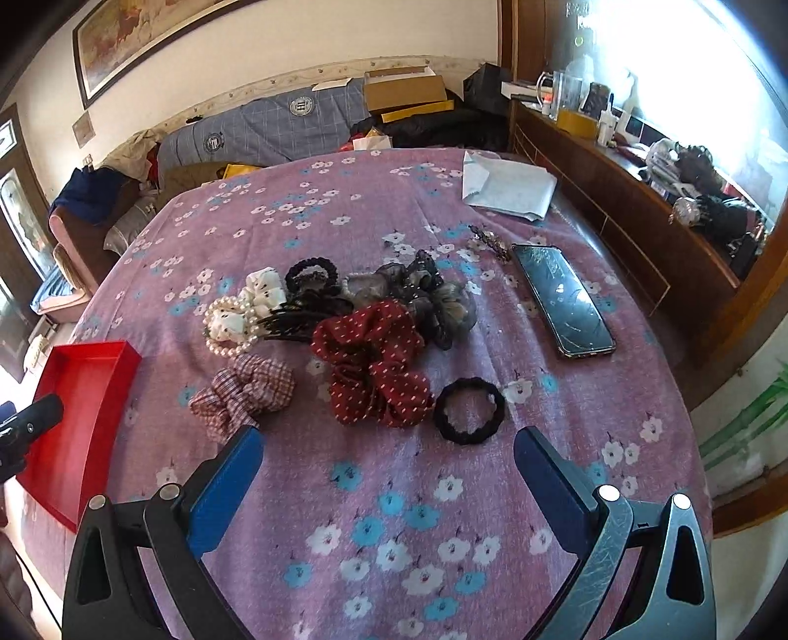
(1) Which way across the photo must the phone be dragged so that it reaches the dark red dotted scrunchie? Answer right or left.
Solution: Left.
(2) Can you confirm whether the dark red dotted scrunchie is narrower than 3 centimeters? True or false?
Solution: False.
